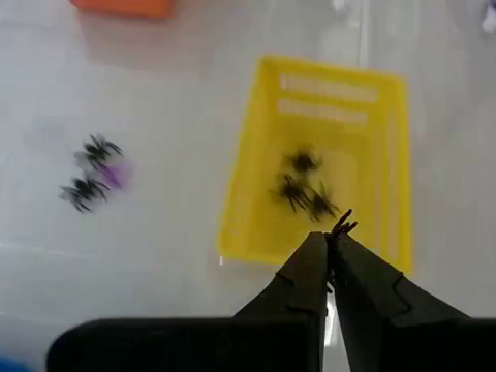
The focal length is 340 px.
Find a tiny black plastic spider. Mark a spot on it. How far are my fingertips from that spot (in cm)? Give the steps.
Where the fingertips would meet: pixel (330, 248), depth ≈ 11.0 cm
Tiny black plastic spider: pixel (292, 187), depth ≈ 26.2 cm
Forward = object depth - fingertip depth = 26.2 - 11.0 = 15.2 cm
Right of the fingertips ≈ -1.5 cm
Down from the fingertips ≈ -2.1 cm
Distance = √(forward² + right² + down²) = √(15.2² + (-1.5)² + (-2.1)²) = 15.4 cm
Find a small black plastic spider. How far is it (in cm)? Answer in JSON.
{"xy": [320, 207], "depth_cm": 25.7}
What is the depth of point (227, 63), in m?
0.313
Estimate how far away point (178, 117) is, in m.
0.283
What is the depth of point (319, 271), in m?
0.077
